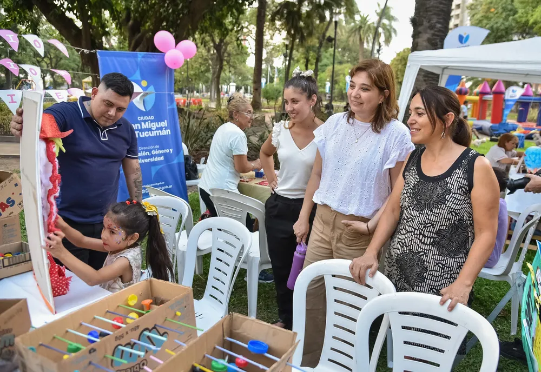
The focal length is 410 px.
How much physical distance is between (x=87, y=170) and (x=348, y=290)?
1.53 m

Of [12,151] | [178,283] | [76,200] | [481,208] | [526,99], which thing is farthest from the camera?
[526,99]

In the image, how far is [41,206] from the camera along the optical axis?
154 cm

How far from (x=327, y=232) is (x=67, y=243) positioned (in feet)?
4.67

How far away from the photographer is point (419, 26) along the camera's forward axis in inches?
246

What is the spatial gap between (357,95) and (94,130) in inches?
56.8

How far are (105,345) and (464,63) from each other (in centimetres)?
600

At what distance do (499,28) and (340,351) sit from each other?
32.3 metres

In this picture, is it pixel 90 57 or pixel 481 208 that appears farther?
pixel 90 57

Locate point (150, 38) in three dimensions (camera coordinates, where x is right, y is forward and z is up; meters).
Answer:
(-2.78, 9.41, 3.40)

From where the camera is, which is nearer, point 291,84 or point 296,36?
point 291,84

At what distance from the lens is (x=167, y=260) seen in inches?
86.4

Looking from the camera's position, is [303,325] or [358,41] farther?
[358,41]

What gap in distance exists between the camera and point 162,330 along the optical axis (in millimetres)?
1234

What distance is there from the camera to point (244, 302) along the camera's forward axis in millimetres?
3430

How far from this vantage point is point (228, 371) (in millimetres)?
1106

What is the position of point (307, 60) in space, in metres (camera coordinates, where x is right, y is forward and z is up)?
(2.29, 25.16, 7.76)

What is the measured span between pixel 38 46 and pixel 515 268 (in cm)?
494

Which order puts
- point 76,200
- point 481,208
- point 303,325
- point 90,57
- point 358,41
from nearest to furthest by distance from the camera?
1. point 481,208
2. point 303,325
3. point 76,200
4. point 90,57
5. point 358,41

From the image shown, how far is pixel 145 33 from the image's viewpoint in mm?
9672

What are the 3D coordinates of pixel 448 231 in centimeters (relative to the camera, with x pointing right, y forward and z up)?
(71, 164, -18)

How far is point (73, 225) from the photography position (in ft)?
7.44

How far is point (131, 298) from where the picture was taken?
1375 millimetres
